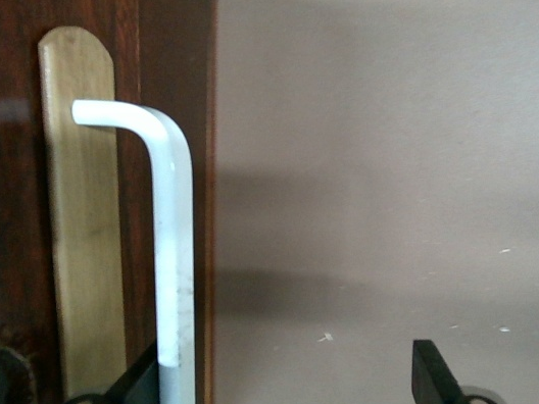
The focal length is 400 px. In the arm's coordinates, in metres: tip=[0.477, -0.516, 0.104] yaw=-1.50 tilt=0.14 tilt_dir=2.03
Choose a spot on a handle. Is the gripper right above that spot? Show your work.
Handle: pixel (157, 130)
Going straight down, the gripper lands at: (327, 275)
Gap right in the picture: about -0.035 m
Gap up in the picture: about 0.093 m
Picture right, in the arm's axes = (cos(yaw), sin(yaw)) = (cos(-1.50), sin(-1.50)) = (0.071, -0.997)
Picture up, in the arm's axes = (-sin(yaw), cos(yaw)) = (0.997, 0.071)
Move = gap right * picture right + gap up * picture up = -0.035 * (0.071, -0.997) + 0.093 * (0.997, 0.071) = (0.090, 0.041) m
Target = tip + move = (0.477, -0.516) + (0.090, 0.041) = (0.567, -0.475) m
Length of the move = sqrt(0.090^2 + 0.041^2) = 0.099 m
Lined up (within 0.02 m)? 0.099 >= 0.02, so no
